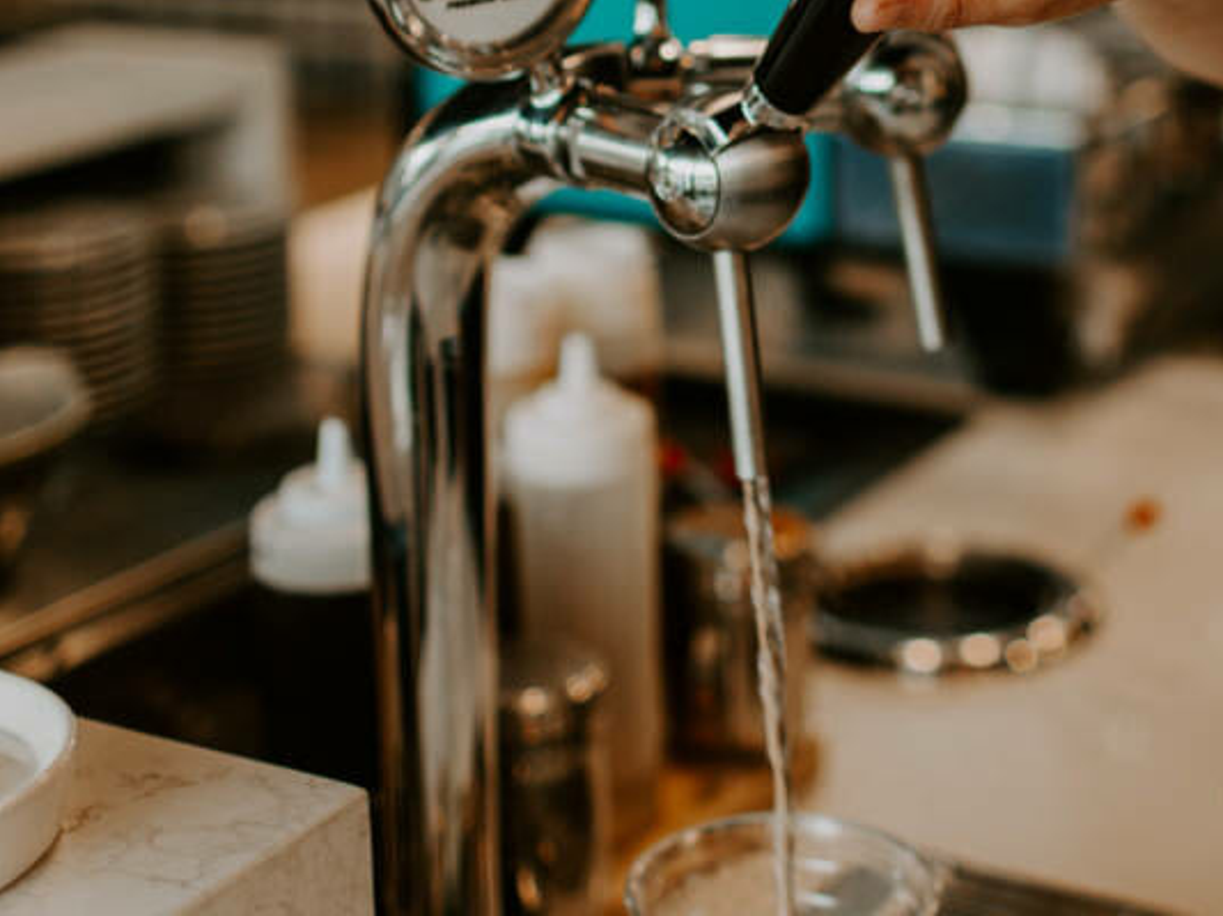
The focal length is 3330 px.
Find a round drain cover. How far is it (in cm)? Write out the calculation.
Location: (951, 611)
Edges: (818, 611), (1095, 611)
Apparent size = 1095 - 818 = 277 px
Real size ~ 13.1 cm
Distance from the camera = focal length * real size / apparent size = 3330 * 13.1 / 277 = 157.5 cm
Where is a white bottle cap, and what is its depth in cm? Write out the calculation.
Location: (315, 524)
Edges: (294, 591), (343, 421)
Apparent size = sqrt((343 - 294)**2 + (591 - 421)**2) = 177 px
Real size ~ 6.5 cm
Distance from the camera = focal length * real size / apparent size = 3330 * 6.5 / 177 = 122.3 cm
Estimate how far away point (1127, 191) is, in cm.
191.2
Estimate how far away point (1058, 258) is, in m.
1.84
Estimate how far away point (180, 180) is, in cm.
203.3
